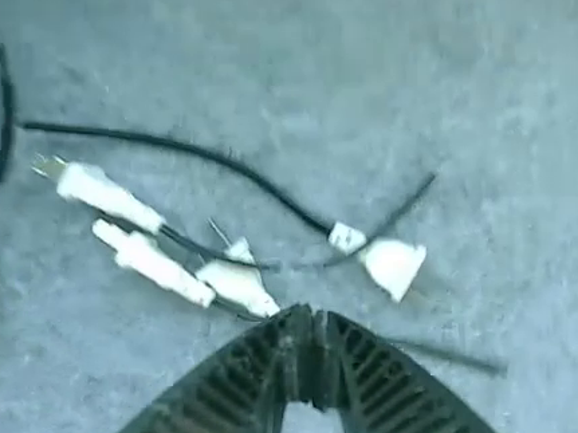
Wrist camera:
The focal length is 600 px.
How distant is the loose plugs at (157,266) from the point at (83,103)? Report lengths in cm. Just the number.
7.6
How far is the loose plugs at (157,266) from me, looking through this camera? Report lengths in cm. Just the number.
24.5
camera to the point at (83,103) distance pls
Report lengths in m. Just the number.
0.262
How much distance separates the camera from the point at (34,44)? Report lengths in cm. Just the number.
26.2
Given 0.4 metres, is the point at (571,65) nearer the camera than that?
yes
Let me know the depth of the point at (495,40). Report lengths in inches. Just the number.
9.5
